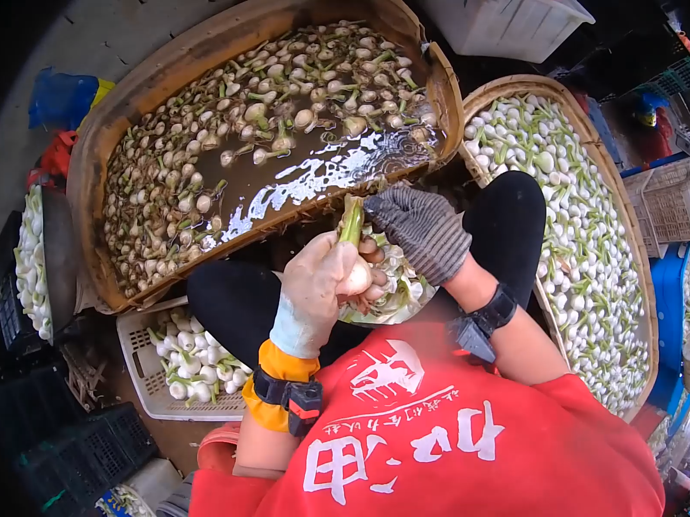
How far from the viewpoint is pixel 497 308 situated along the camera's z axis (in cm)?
23.2

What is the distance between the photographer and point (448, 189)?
33.02 inches

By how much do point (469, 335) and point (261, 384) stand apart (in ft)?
0.730

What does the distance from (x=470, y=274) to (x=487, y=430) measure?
0.490 ft

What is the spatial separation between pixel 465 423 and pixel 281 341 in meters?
0.188

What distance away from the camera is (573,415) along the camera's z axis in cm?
13.9

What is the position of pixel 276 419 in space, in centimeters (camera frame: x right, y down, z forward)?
(-8.2, 17.8, 25.2)

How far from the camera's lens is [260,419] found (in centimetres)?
25.2

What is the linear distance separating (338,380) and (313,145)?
1.791 feet

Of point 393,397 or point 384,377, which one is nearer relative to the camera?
point 393,397

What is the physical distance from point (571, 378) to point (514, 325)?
0.113 m

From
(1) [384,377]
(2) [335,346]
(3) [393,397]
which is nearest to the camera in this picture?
(3) [393,397]

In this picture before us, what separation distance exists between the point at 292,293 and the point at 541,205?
41.8cm

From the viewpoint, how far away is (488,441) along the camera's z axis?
148 millimetres

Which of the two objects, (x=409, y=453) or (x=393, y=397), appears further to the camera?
(x=393, y=397)

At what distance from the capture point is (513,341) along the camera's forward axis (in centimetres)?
24.0

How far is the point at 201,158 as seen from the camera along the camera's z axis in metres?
0.634

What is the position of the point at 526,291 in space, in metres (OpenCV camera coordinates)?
(0.306, 0.054, 0.374)

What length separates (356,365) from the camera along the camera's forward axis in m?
0.297

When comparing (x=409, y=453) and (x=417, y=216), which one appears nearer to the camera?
(x=409, y=453)

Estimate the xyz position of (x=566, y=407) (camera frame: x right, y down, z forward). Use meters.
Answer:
(0.203, 0.137, 0.152)

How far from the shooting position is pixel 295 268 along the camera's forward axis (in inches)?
10.43

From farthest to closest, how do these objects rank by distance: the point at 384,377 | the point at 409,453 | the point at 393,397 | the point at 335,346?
the point at 335,346 → the point at 384,377 → the point at 393,397 → the point at 409,453
